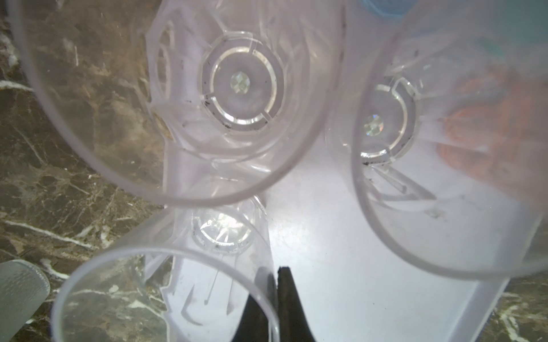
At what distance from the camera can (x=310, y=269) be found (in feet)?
0.551

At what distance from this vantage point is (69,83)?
14.1 cm

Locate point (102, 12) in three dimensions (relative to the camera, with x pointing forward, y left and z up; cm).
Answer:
(12.8, 11.5, 9.8)

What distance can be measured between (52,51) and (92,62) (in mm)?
28

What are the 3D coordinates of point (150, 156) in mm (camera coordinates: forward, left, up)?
(152, 98, 9)

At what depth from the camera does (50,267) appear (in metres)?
0.185

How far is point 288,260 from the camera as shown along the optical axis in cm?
16.6

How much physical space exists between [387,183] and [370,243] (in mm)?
50

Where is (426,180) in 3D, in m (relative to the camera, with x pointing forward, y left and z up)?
(0.143, -0.114, -0.008)

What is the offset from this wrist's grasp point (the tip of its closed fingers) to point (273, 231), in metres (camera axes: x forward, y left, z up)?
(0.066, -0.001, 0.002)

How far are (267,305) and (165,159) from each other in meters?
0.126

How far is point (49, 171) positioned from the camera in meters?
0.160

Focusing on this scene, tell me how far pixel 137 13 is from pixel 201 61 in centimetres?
5.1

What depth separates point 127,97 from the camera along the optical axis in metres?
0.141

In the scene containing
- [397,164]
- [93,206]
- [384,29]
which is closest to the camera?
[384,29]

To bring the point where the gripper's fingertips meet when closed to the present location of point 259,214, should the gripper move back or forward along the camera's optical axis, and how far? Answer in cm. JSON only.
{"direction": "forward", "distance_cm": 6.1}

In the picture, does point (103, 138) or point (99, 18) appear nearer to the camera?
point (99, 18)

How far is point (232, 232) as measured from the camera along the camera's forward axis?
15.8 centimetres

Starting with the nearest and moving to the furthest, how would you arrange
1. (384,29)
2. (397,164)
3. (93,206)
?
(384,29) → (397,164) → (93,206)

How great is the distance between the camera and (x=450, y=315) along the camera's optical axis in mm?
173

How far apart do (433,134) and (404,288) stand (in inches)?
4.97

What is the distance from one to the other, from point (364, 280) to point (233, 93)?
0.181m

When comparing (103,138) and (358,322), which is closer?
(103,138)

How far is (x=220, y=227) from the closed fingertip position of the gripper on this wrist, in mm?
76

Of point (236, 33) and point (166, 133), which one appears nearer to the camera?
point (236, 33)

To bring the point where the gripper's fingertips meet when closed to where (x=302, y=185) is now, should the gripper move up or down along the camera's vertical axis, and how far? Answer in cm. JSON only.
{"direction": "up", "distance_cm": 3.9}

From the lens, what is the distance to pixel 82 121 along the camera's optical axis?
0.148 metres
